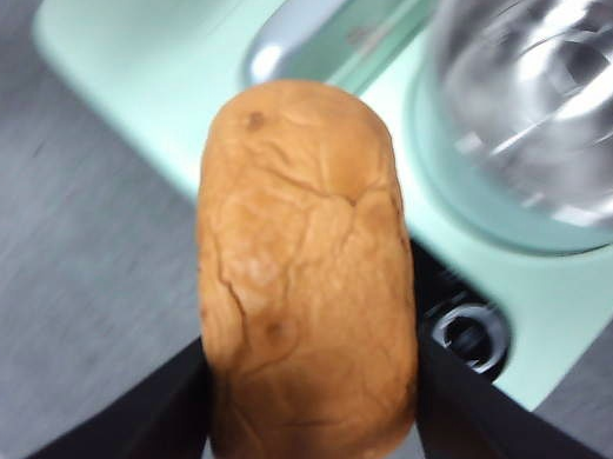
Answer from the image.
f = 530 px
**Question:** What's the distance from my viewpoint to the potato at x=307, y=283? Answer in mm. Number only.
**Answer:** 99

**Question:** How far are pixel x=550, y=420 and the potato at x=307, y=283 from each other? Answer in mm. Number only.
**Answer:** 286

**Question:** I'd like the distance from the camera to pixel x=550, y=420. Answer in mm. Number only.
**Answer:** 321

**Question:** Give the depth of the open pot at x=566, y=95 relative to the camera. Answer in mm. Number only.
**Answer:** 267

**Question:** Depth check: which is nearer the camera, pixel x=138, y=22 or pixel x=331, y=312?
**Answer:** pixel x=331, y=312

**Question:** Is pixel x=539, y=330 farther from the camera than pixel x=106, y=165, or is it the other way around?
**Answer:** pixel x=106, y=165

